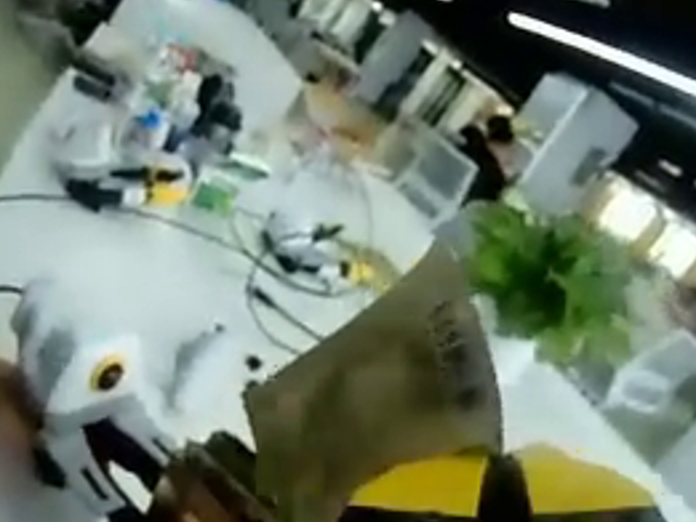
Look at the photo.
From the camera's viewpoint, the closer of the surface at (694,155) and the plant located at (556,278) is the plant located at (556,278).
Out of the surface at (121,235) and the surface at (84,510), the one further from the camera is the surface at (121,235).
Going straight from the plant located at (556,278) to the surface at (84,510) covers 78.6 cm.
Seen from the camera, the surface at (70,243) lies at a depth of 63.4 cm.
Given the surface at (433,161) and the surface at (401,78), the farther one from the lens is the surface at (401,78).
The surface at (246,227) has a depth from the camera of 99.8 cm.
